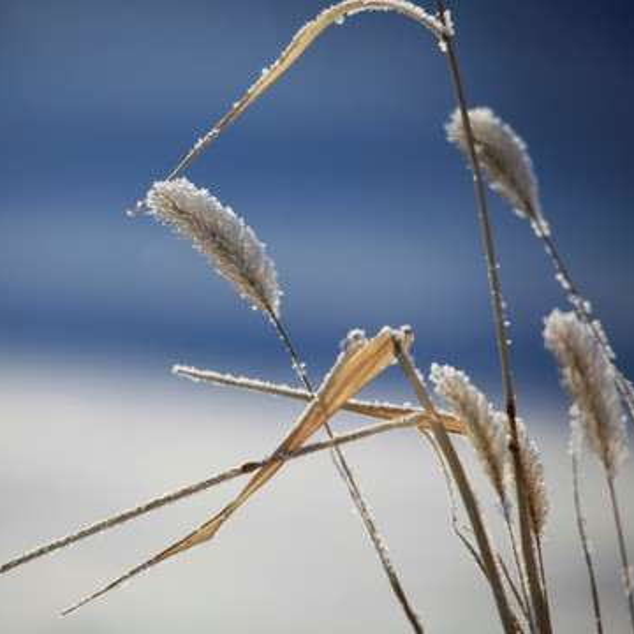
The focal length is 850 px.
How far from the camera would you say the brown grass blade near 309,423 is (mm)? Digits only. -> 229
The frosted plant near 523,203 — depth (mm)? Digits only. -> 255
does the surface at 578,372 sit further than 480 millimeters away from the lens -> nope
Determine whether the surface at 613,451 is positioned at a distance of less than 520 millimeters from the camera. -> yep
What is the distance between the camera and the surface at 266,293 (mm)? Digits only. -> 253
